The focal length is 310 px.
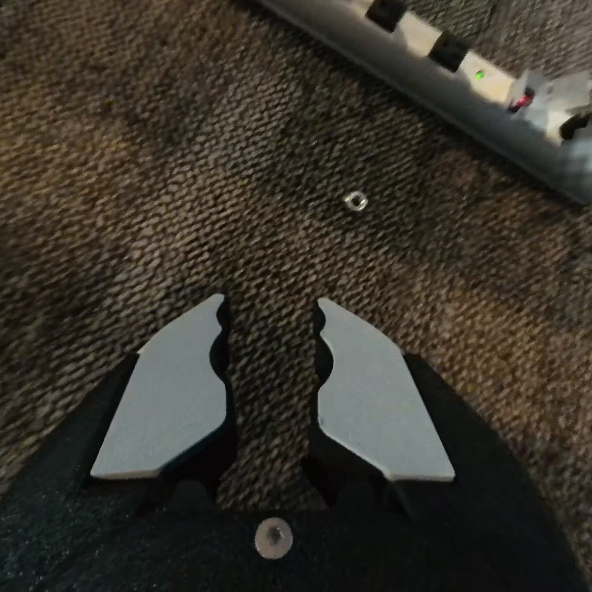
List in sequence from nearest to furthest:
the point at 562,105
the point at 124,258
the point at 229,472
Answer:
1. the point at 229,472
2. the point at 124,258
3. the point at 562,105

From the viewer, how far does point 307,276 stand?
0.845 feet

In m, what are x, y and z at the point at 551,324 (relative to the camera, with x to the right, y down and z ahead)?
(0.222, 0.027, 0.290)

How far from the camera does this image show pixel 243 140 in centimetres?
28.1

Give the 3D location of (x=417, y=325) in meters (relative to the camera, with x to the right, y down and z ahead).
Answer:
(0.099, 0.026, 0.265)

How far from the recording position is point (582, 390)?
27.9cm

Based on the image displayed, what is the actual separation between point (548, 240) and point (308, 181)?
229 millimetres

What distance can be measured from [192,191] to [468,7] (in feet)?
1.175

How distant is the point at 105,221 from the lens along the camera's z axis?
0.240 metres

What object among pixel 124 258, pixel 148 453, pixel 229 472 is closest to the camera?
pixel 148 453

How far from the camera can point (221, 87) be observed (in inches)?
11.45

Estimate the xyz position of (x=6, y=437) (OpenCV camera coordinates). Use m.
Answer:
(-0.195, 0.095, 0.188)

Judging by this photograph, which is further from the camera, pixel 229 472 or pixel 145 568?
pixel 229 472

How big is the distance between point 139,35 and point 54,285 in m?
0.237

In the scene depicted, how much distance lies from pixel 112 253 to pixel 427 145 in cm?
29.4

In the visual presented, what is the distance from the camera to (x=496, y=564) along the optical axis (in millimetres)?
48

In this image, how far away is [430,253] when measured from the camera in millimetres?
285

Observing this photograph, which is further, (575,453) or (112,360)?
(575,453)

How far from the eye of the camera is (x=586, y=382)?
0.924 ft

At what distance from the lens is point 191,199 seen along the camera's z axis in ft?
0.843

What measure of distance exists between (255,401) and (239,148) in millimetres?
212

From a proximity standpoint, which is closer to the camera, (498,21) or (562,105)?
(562,105)

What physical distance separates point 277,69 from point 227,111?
0.067 metres
